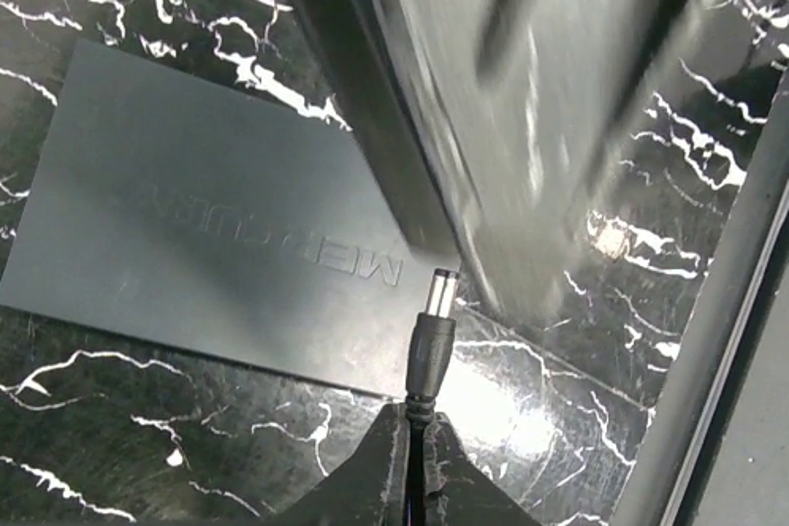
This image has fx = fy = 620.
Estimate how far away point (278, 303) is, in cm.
23.4
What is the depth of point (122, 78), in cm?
22.2
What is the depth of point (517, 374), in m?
0.290
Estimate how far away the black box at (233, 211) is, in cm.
23.6
